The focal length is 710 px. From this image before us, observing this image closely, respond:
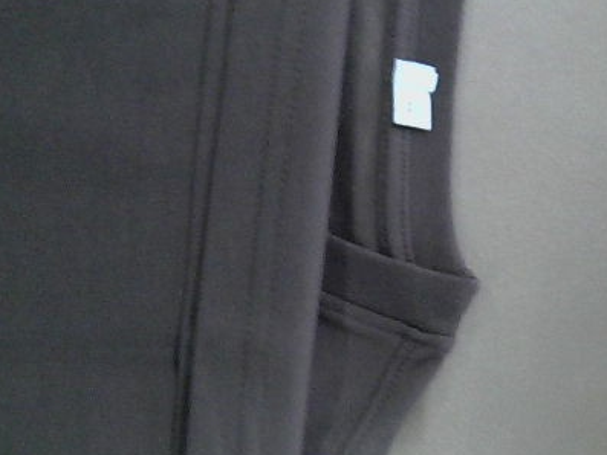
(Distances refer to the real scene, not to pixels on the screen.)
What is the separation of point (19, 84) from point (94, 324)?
0.228ft

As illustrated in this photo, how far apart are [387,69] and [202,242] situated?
0.07 metres

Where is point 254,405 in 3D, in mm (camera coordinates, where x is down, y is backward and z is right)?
(52, -205, -14)

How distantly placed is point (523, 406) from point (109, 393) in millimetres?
126

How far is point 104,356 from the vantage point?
0.661 ft

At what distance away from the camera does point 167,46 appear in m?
0.20

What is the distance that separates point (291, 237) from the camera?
0.21m

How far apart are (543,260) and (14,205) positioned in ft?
0.52

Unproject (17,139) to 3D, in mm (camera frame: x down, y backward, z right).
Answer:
(-24, -201, -79)

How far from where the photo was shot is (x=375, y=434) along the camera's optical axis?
20.9cm

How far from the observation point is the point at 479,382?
0.704ft

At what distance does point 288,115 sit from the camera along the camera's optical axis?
0.673ft

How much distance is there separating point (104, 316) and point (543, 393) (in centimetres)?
13.5

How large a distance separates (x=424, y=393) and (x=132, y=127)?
0.12m

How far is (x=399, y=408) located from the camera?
210 millimetres

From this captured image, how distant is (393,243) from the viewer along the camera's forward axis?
0.21 metres

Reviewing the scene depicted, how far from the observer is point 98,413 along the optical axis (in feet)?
0.66

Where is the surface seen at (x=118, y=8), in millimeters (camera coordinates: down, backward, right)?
(-61, -204, -51)
